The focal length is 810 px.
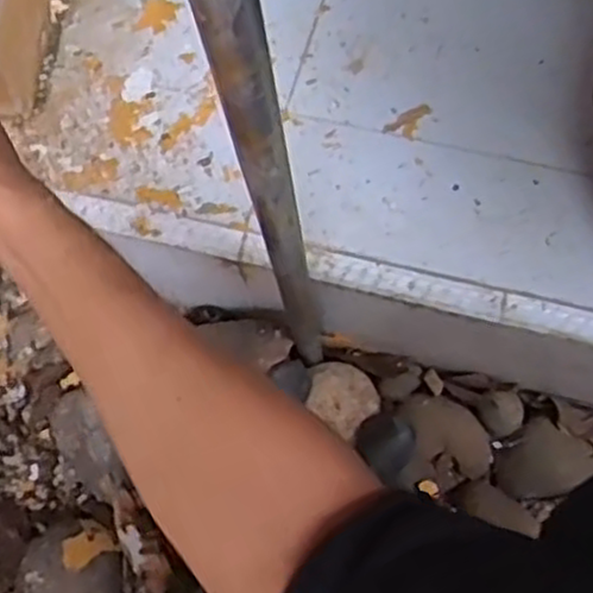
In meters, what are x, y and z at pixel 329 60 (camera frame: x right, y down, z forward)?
(0.028, -0.198, 0.666)

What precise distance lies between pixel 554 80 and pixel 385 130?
141 mm

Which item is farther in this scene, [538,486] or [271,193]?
[538,486]

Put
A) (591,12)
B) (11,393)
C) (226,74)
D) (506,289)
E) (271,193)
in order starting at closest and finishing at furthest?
1. (226,74)
2. (271,193)
3. (506,289)
4. (591,12)
5. (11,393)

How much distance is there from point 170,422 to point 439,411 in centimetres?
37.7

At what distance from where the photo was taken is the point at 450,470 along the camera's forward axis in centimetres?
71.0

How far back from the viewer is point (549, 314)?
0.580 meters

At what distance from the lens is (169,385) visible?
0.400m

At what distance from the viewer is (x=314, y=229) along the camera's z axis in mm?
616

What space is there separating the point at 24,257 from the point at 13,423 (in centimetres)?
35.9

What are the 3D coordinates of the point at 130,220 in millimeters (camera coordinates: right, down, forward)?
(-128, -59, 631)

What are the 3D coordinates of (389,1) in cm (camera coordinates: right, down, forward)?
(8.1, -25.7, 68.4)

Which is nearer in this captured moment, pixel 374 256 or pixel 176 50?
pixel 374 256

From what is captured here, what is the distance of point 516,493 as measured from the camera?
719 mm

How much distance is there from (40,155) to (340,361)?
1.026ft

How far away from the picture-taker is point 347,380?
72.5cm

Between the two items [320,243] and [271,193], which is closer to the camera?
[271,193]

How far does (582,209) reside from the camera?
1.961 ft

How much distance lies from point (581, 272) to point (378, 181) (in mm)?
165

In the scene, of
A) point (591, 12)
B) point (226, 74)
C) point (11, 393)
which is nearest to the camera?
point (226, 74)

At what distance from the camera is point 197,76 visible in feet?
2.200

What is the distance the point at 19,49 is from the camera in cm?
64.1

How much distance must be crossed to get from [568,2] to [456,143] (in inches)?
6.88
